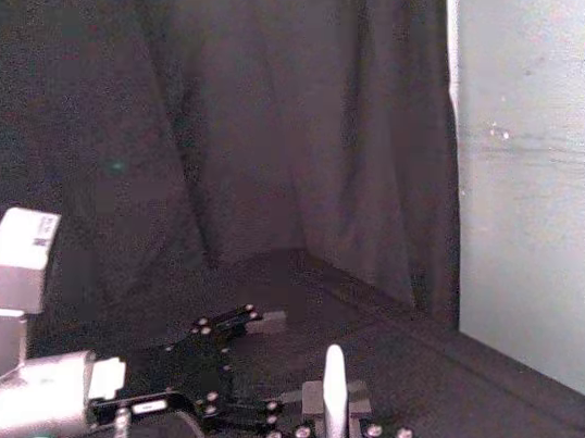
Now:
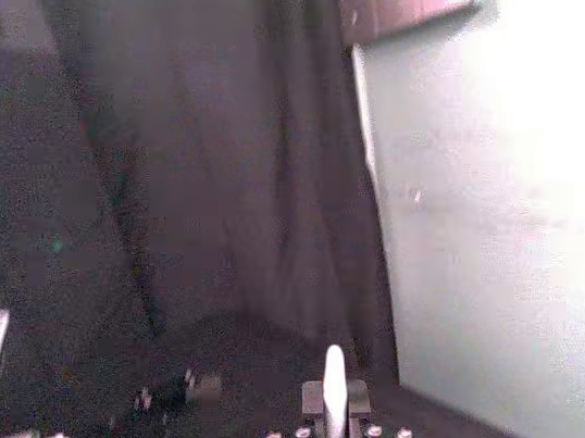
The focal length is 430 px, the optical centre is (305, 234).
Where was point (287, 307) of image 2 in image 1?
[347, 247]
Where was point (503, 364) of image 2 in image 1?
[584, 328]
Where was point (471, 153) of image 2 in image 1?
[580, 84]
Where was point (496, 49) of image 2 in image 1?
out of view
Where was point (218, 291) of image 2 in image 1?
[276, 226]
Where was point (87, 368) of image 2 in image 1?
[145, 292]
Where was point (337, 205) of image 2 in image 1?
[410, 142]
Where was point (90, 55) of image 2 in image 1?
out of view
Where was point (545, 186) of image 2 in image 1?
out of view
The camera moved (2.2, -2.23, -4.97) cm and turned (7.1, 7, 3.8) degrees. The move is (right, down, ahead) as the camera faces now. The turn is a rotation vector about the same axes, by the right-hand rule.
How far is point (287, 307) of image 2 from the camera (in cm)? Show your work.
Match in image 1: (347, 247)
Lens distortion: small
Without the rotation = (347, 247) rotated by (-7.1, -7, -3.8) degrees = (297, 300)
Disparity in x = 297 - 287 = 10 px
Pixels from centre = 297 - 305 = -8 px
Depth = (focal length * move right - pixels from centre * move ahead) / disparity = (430 * 2.2 - (-8) * (-4.97)) / 10 = (946 - 39.76) / 10 = 906.24 / 10 = 90.6 cm
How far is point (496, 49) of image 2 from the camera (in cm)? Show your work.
Match in image 1: out of view, so can't triangulate
Depth ≈ 63.5 cm
